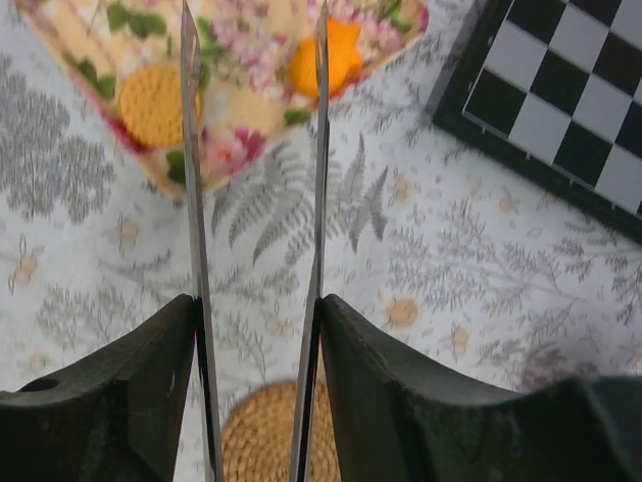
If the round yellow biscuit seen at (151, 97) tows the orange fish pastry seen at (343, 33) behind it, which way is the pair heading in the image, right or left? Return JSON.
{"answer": "left"}

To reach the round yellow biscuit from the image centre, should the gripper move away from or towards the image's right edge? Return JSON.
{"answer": "away from"}

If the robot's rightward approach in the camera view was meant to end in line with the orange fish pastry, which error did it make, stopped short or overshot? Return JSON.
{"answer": "stopped short"}

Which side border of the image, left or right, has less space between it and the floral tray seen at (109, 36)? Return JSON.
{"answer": "left"}

